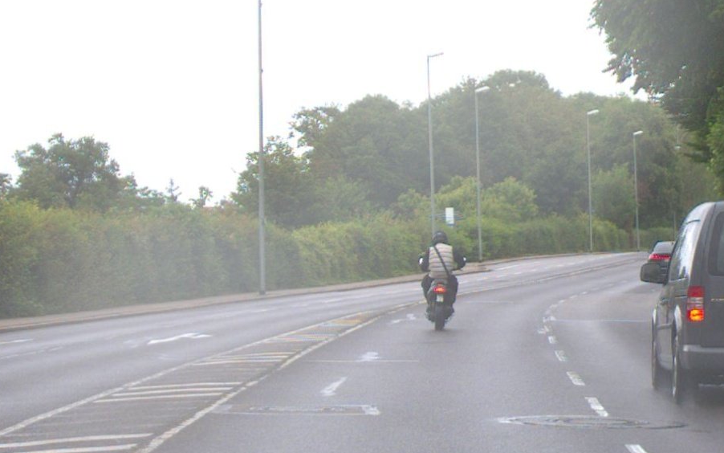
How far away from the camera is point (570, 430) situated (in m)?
19.1

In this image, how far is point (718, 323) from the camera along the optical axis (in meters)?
23.6

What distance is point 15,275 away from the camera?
60.2m

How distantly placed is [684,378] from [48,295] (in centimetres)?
4015

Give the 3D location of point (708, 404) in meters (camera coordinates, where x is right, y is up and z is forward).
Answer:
(2.77, -1.42, 21.97)

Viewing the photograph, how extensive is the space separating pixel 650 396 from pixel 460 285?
71.0ft

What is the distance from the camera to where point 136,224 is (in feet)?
243

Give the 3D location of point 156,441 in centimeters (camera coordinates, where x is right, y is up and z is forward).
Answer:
(-134, -139, 1790)

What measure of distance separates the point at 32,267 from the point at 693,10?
16.7m

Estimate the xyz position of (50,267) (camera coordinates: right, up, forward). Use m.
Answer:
(-6.98, -0.91, 61.67)

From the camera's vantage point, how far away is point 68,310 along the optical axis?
56.3 m

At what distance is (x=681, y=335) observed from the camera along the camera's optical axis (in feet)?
87.7

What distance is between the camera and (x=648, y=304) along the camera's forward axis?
23.6 meters

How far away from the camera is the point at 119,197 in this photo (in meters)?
71.2

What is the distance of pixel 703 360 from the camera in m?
24.0
